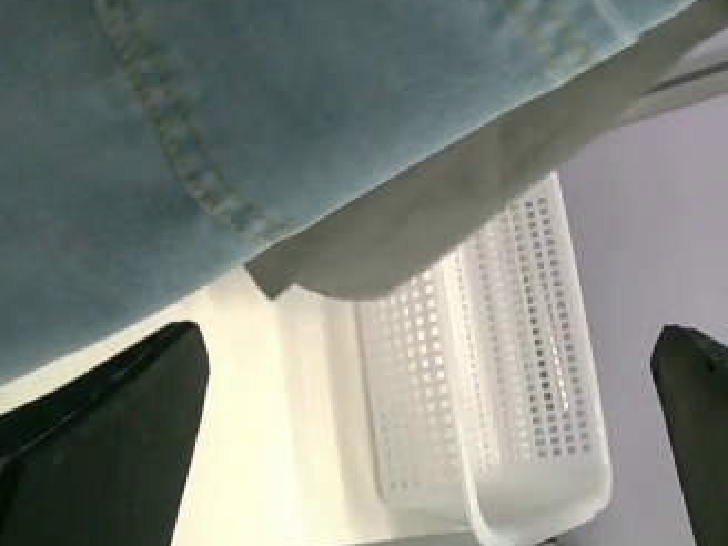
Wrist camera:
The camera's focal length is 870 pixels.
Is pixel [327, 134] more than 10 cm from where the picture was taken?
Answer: Yes.
